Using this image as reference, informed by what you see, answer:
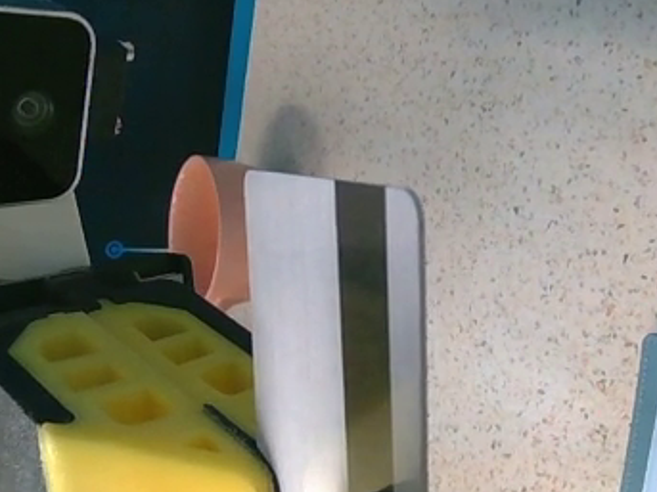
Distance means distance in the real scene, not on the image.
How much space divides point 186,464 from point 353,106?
0.438 metres

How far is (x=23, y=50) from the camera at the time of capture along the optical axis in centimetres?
15.3

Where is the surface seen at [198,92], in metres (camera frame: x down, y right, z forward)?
(-0.154, -0.131, 0.768)

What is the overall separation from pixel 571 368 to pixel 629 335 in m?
0.037

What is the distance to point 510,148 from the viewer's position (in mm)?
389

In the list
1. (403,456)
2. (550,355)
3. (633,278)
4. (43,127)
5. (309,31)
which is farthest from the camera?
(309,31)

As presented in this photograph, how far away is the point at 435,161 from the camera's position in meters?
0.445

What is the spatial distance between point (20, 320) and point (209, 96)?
65.1 centimetres

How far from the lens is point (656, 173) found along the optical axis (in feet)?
1.019

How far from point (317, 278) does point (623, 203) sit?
27.1cm

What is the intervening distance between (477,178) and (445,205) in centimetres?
3.2

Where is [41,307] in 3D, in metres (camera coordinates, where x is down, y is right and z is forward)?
(0.013, -0.059, 0.156)

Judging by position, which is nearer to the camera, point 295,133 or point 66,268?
point 66,268

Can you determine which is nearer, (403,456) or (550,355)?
(403,456)

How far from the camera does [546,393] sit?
362mm

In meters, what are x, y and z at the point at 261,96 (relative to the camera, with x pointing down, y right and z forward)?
(-0.131, -0.058, 0.666)

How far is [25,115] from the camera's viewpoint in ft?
0.522

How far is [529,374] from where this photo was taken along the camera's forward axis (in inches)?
14.67

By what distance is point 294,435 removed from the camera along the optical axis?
0.103 meters

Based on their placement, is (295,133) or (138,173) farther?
(138,173)

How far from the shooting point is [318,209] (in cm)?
8.6

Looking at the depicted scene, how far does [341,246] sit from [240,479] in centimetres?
4.9

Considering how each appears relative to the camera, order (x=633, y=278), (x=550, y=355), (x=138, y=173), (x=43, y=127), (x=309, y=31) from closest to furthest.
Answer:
(x=43, y=127) < (x=633, y=278) < (x=550, y=355) < (x=309, y=31) < (x=138, y=173)
